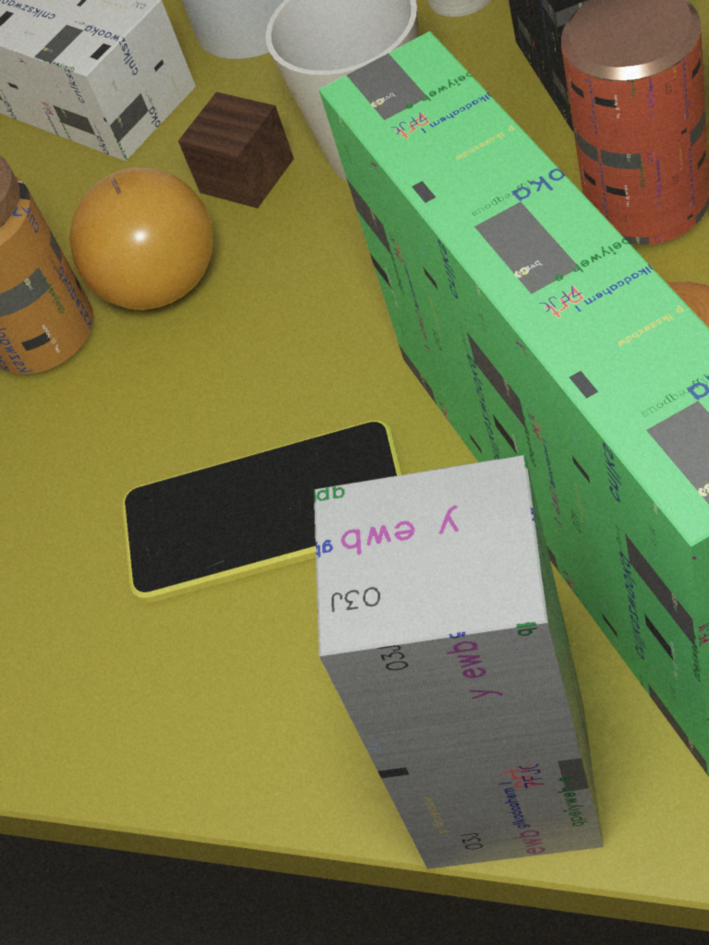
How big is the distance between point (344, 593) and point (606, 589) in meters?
0.172

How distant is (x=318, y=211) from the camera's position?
2.911ft

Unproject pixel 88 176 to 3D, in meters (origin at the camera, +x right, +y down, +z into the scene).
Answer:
(-0.163, -0.181, 0.950)

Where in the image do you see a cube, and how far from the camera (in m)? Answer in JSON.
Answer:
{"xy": [236, 149], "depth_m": 0.869}

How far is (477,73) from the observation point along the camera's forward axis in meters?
0.924

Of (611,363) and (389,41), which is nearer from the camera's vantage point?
(611,363)

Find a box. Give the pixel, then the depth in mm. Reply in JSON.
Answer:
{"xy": [457, 660], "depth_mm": 503}

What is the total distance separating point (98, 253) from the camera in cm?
82.2

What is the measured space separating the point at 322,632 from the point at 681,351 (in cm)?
16.0

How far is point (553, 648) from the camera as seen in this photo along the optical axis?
0.500 m

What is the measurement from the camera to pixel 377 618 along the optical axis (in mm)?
500

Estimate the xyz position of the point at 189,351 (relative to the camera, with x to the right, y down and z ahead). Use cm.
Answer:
(-9.0, -6.6, 84.8)

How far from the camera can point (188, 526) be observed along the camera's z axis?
2.523ft

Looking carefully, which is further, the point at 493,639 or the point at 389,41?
the point at 389,41

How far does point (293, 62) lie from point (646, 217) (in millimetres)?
220

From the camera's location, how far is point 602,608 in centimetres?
66.8

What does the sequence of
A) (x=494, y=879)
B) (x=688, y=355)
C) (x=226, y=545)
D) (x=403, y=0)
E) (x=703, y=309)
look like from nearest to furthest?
(x=688, y=355), (x=494, y=879), (x=703, y=309), (x=226, y=545), (x=403, y=0)

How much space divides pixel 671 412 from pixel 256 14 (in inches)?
20.91

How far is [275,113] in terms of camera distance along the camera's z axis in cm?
88.6
